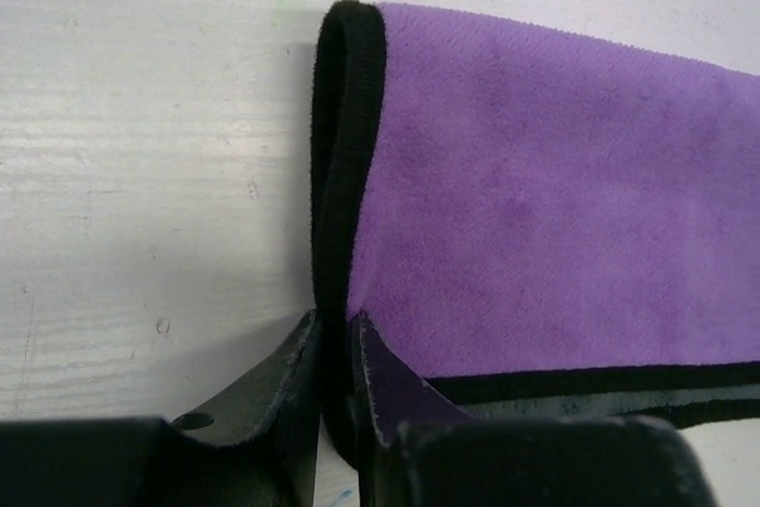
Seen from the wrist camera, the purple cloth at (561, 215) is offset from the fingertips by 77 mm to the right.
Seen from the wrist camera, the black hem at (351, 45) is offset from the fingertips by 4 mm to the right.
Moving straight along its axis, the tool tip reaches the level of the black hem at (351, 45) after 50 mm.
The purple cloth at (561, 215) lies ahead of the gripper tips, along the gripper axis, by 40 mm.
